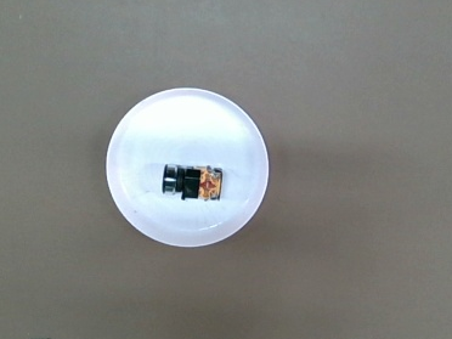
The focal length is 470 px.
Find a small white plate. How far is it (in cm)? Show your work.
Pixel: (179, 126)
Edge pixels: (107, 167), (267, 167)
Size in the image = 267 - 107 = 160 px
Physical size: about 18.4 cm
Depth = focal length * physical size / size in the image = 470 * 18.4 / 160 = 54.0 cm
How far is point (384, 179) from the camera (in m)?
0.561
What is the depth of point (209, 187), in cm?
53.1
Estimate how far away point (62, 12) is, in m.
0.516
